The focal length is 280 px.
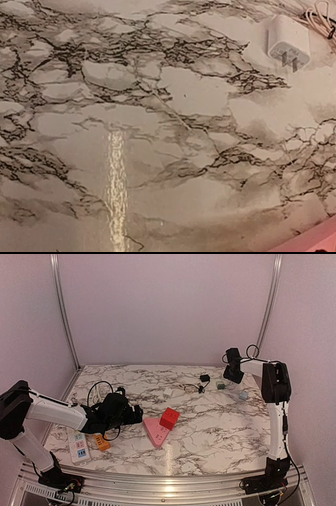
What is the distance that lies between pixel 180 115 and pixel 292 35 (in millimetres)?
142

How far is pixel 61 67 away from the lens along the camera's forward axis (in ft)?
0.62

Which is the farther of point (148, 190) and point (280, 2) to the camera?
point (280, 2)

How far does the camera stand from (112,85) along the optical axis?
0.638ft

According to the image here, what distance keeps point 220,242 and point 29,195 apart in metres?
0.12

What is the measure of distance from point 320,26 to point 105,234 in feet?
1.10

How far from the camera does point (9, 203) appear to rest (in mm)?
143

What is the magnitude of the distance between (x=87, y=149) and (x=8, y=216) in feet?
0.21

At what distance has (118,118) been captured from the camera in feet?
0.61

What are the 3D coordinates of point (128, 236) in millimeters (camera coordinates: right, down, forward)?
(-24, 65, 156)

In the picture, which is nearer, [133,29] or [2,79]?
[2,79]

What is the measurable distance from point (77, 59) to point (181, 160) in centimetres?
10.4

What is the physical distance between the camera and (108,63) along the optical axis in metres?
0.20

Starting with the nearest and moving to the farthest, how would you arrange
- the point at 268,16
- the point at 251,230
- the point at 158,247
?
the point at 158,247
the point at 251,230
the point at 268,16

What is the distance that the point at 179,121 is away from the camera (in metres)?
0.20

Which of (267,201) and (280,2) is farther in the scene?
(280,2)

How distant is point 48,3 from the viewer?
20.9 centimetres

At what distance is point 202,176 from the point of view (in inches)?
7.32

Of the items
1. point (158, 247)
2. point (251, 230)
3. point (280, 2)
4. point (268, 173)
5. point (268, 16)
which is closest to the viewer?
point (158, 247)

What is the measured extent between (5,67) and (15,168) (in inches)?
2.90

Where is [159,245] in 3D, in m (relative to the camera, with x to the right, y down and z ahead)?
(-0.006, 0.071, 0.159)

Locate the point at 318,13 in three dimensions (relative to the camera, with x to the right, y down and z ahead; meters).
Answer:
(0.185, -0.141, 0.297)

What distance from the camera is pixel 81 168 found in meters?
0.17
